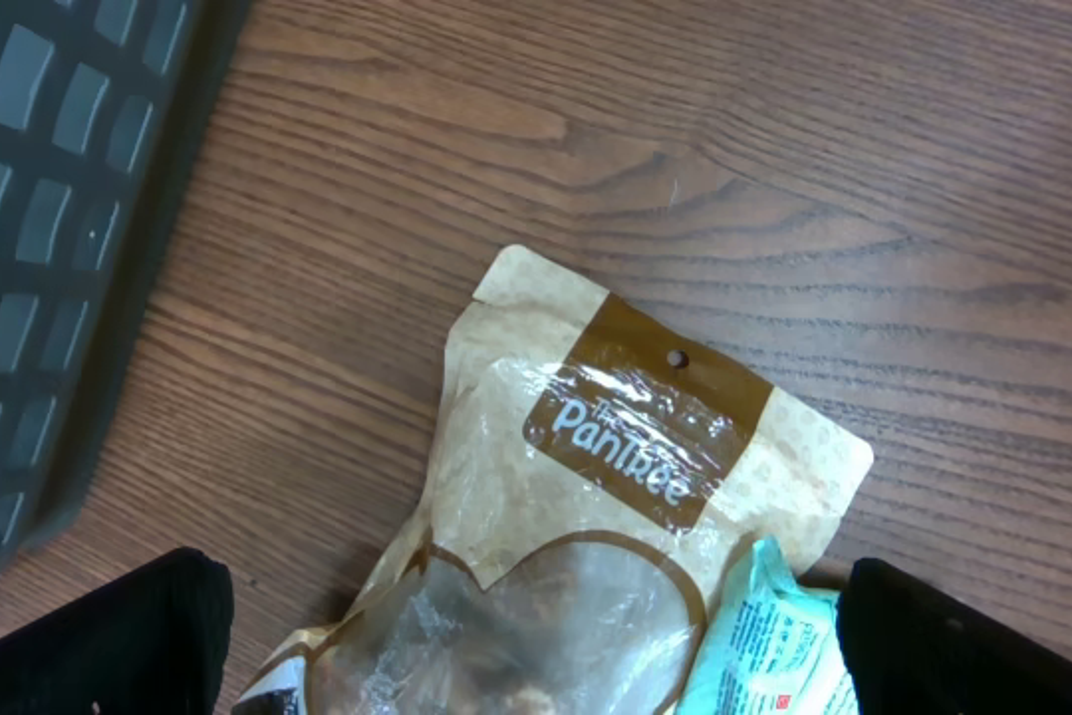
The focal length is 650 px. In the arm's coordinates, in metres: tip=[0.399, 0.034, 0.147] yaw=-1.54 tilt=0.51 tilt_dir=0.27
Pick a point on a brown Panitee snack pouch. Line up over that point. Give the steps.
Brown Panitee snack pouch: at (626, 457)
Spot straight below the gripper: (573, 472)
Error right in the image ≈ 0.018 m
Error up in the image ≈ 0.005 m
Image right, in the arm's axes = (cos(yaw), sin(yaw)) = (cos(-1.54), sin(-1.54)) = (0.031, -1.000)
Image up, in the arm's axes = (-sin(yaw), cos(yaw)) = (1.000, 0.031)
Move = error right * image right + error up * image up = 0.018 * (0.031, -1.000) + 0.005 * (1.000, 0.031) = (0.006, -0.018) m
Goal = tip + move = (0.399, 0.034) + (0.006, -0.018) = (0.405, 0.016) m
Distance to move = sqrt(0.006^2 + (-0.018)^2) = 0.019 m
Lined up already (within 0.02 m)? 0.019 < 0.02, so yes
